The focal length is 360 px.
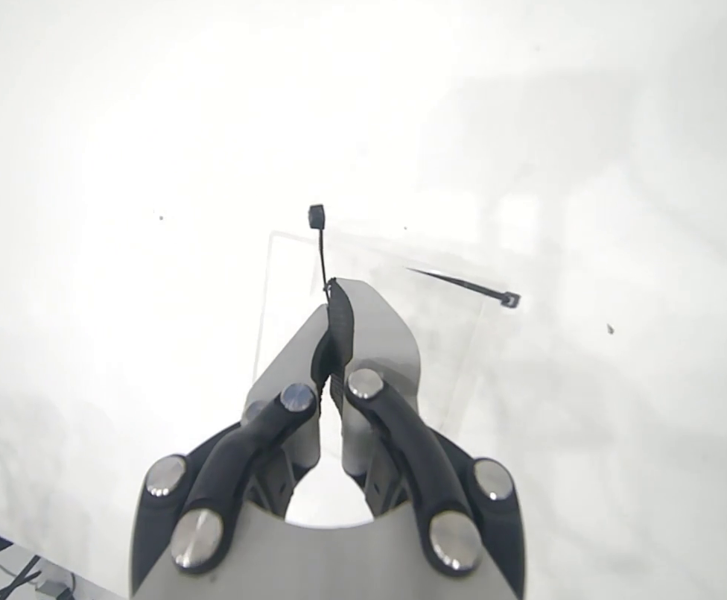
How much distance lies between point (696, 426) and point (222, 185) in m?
0.243

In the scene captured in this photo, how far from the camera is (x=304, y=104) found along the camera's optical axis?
16.1cm

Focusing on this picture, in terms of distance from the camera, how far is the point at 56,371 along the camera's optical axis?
27.5 cm

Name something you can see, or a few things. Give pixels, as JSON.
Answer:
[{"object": "clear sheet", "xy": [451, 350]}]

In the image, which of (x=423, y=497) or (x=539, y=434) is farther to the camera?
(x=539, y=434)

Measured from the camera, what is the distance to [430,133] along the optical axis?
0.485 ft

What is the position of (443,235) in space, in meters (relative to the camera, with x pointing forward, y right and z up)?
(0.156, 0.036, 0.029)

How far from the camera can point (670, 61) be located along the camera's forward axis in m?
0.122

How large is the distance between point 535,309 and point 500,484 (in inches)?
4.06

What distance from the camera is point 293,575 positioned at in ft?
0.193

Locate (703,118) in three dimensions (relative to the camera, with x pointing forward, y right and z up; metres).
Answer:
(0.123, 0.113, 0.060)

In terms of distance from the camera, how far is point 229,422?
0.223 meters

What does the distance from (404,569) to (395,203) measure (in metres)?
0.136

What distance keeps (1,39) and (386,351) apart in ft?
1.126

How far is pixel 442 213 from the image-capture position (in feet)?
0.505

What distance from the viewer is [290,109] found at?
0.534 feet

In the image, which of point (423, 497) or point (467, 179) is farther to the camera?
point (467, 179)

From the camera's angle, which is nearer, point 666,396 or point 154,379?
point 666,396
